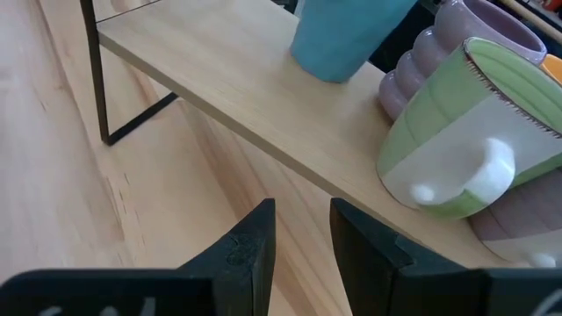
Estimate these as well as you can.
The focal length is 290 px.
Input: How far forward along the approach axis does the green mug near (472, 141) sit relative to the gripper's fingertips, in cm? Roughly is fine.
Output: Something like 5 centimetres.
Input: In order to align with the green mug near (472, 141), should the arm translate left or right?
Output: Right for the green mug near (472, 141).
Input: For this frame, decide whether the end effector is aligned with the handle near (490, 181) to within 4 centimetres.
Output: No
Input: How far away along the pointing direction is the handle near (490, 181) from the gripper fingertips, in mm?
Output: 26 millimetres forward.
